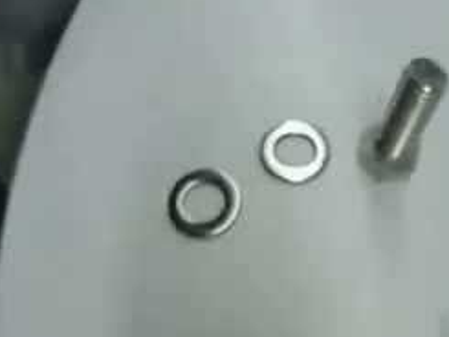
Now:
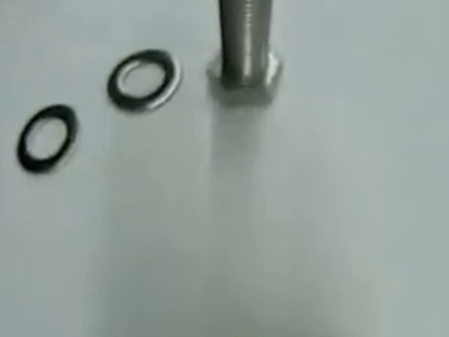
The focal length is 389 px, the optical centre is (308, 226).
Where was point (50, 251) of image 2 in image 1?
[224, 313]
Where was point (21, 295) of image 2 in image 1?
out of view
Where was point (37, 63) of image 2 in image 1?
[169, 122]
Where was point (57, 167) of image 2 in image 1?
[220, 232]
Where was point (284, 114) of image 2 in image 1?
[422, 189]
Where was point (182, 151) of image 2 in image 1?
[344, 221]
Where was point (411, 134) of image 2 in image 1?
out of view
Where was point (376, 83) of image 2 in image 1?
out of view
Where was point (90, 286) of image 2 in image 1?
out of view
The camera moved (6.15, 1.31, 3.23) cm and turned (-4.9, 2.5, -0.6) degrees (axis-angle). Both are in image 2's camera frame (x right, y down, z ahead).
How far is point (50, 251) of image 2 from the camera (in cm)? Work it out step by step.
Same point in image 1: (224, 313)
Lens distortion: too large to triangulate
Depth by eye ≈ 13.3 cm
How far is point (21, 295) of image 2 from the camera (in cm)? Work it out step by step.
Same point in image 1: out of view, so can't triangulate
Depth by eye ≈ 12.6 cm
